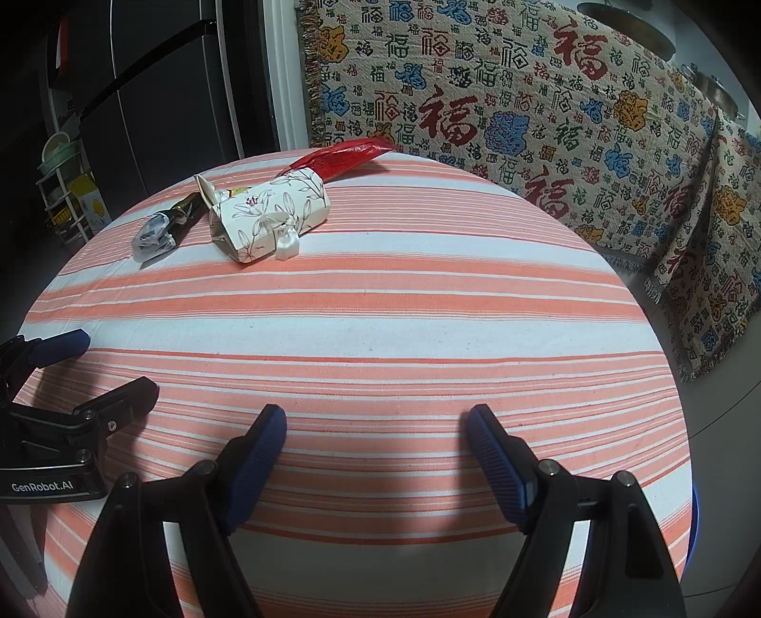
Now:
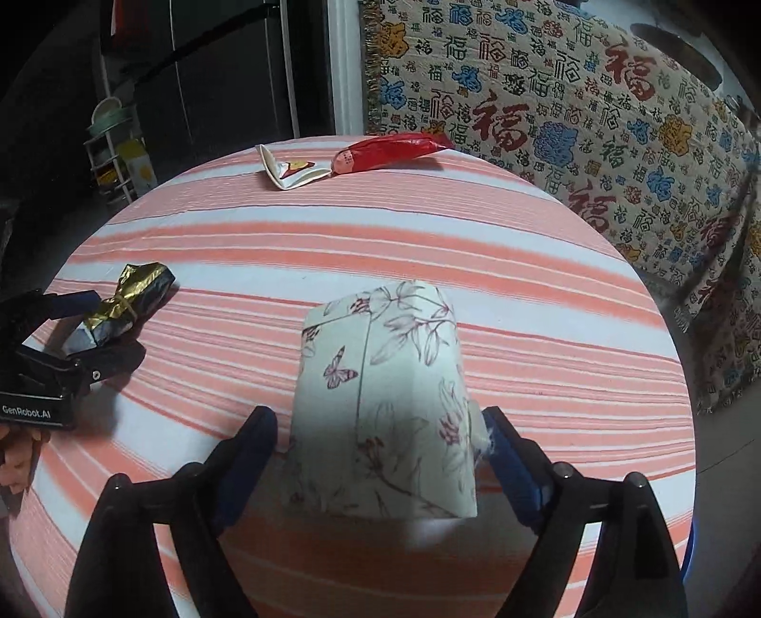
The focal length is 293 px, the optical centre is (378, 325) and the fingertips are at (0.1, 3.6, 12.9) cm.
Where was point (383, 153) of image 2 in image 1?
[328, 166]
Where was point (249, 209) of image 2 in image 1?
[191, 248]
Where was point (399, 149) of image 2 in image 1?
[345, 160]
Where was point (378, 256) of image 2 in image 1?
[333, 287]
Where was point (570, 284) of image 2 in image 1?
[545, 290]
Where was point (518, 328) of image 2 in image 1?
[495, 352]
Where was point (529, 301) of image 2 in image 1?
[501, 316]
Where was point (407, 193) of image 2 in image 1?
[358, 209]
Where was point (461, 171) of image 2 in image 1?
[412, 176]
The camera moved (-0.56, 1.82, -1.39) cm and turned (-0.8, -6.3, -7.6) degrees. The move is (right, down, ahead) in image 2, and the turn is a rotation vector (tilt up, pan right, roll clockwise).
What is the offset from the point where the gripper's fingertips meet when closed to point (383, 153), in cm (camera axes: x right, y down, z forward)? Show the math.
Match in image 1: (328, 166)
Lens distortion: too large to triangulate
Estimated depth: about 25.7 cm
Right of the camera: about 0.5 cm
Down from the camera: about -17.2 cm
Offset = (right, down, depth) - fingertips = (0.5, -17.2, 25.7) - (0.1, 3.6, 12.9) = (0.4, -20.8, 12.8) cm
Between the fingers? no
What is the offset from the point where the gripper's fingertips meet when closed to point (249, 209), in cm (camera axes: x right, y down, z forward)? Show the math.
Match in image 1: (191, 248)
Lens distortion: noticeable, but triangulation still works here
Corrected for the turn = (191, 248) rotated by (0.8, 6.3, 7.6) degrees = (244, 228)
Shift in y = 228 - 209 = 19 px
Pixels from centre = 228 - 325 = -97 px
Depth = (focal length * move down - pixels from centre * move ahead) / shift = (293 * 1.82 - (-97) * (-1.39)) / 19 = (533.26 - 134.83) / 19 = 398.43 / 19 = 21.0 cm
Right of the camera: about -10.6 cm
Down from the camera: about -9.5 cm
Offset = (right, down, depth) - fingertips = (-10.6, -9.5, 21.0) - (0.1, 3.6, 12.9) = (-10.7, -13.1, 8.1) cm
Between the fingers? no
